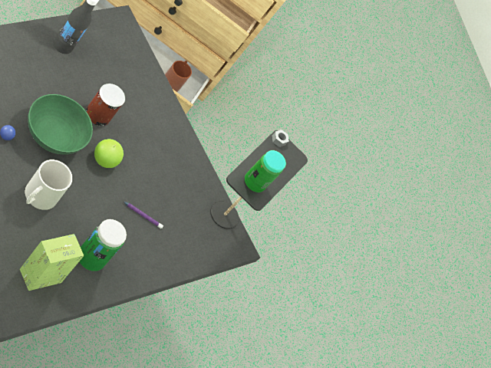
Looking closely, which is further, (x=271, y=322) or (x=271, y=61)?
(x=271, y=61)

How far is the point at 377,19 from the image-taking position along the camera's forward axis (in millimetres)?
5504

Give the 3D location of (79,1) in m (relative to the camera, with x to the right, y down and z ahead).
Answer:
(-0.582, -0.642, 4.805)

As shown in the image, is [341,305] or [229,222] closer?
[229,222]

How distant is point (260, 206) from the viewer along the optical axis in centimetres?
356.2

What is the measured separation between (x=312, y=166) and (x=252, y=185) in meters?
1.401

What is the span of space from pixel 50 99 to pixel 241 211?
3.792 feet

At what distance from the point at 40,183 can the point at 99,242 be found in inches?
8.70

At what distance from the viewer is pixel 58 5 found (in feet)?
15.584

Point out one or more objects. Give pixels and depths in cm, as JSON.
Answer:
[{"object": "jar", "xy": [102, 244], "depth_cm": 343.4}, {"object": "nut", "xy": [281, 136], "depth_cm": 371.1}]

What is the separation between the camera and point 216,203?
383.5 cm

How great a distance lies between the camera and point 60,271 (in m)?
3.397

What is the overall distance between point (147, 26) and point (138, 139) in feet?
3.153

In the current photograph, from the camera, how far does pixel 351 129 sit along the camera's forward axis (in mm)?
5126

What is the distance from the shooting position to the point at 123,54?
3.957 meters

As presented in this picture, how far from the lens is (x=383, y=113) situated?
5.247m

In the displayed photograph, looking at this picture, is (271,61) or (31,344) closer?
(31,344)

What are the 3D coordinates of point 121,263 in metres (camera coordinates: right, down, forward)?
(-0.325, 0.208, 3.595)
